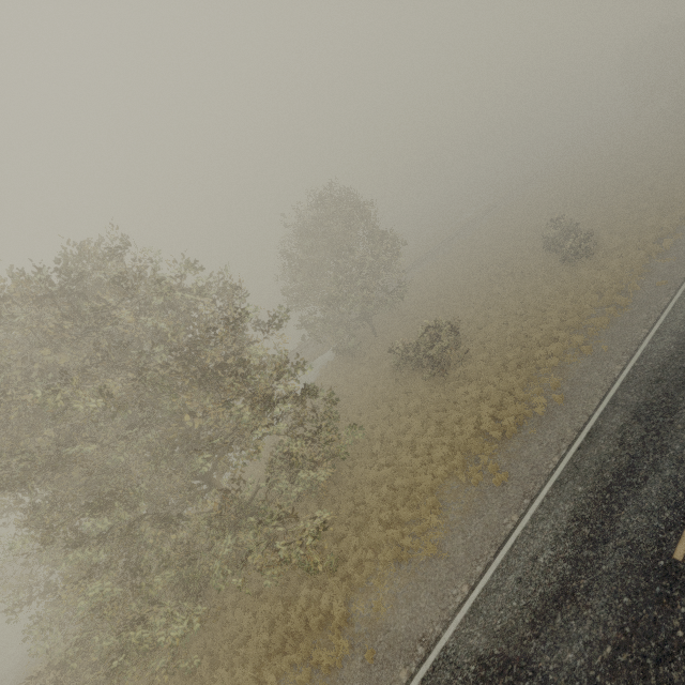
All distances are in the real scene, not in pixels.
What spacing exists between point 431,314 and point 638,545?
73.9 feet

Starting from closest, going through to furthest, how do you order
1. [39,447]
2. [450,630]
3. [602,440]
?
1. [39,447]
2. [450,630]
3. [602,440]

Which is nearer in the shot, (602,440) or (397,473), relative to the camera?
(602,440)

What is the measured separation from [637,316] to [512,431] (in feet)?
32.0

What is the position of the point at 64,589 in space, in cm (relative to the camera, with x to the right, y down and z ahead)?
(-967, 859, 1192)

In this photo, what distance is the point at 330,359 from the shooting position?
34969 millimetres

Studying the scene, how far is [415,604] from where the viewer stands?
1131 cm

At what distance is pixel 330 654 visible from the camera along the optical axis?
35.8 feet

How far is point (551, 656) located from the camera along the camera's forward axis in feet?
27.9

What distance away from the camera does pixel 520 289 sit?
1059 inches

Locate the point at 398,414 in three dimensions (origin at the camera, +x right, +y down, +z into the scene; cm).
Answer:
(342, 440, 2088)

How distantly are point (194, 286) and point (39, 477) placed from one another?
7.31 meters

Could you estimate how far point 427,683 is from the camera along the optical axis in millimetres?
9320

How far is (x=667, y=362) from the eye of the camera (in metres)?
14.2

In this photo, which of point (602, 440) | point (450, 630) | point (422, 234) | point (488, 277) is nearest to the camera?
point (450, 630)

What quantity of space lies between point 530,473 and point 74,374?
16.7m

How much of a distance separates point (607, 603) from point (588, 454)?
5.04m

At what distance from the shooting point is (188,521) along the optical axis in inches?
488

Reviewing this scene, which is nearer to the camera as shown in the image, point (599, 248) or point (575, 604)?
point (575, 604)

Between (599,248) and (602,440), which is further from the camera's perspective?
(599,248)

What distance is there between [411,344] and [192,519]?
16079 millimetres
